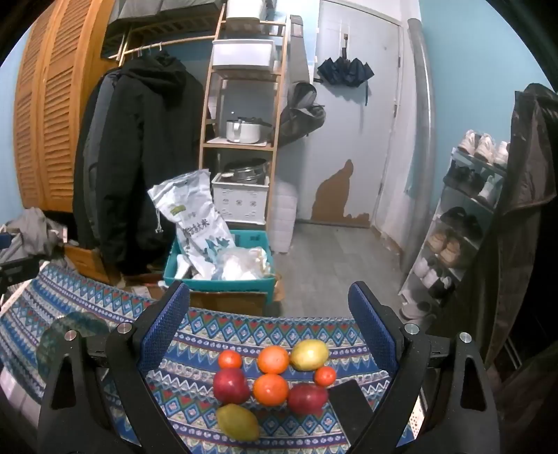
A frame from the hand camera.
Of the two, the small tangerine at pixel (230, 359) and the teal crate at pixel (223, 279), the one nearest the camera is the small tangerine.
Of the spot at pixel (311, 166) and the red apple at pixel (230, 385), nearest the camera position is the red apple at pixel (230, 385).
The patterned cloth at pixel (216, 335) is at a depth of 0.43 m.
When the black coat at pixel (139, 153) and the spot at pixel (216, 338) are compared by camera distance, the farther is the black coat at pixel (139, 153).
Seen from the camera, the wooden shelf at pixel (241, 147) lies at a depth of 0.78 m.
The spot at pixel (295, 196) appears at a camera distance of 1.21 m.
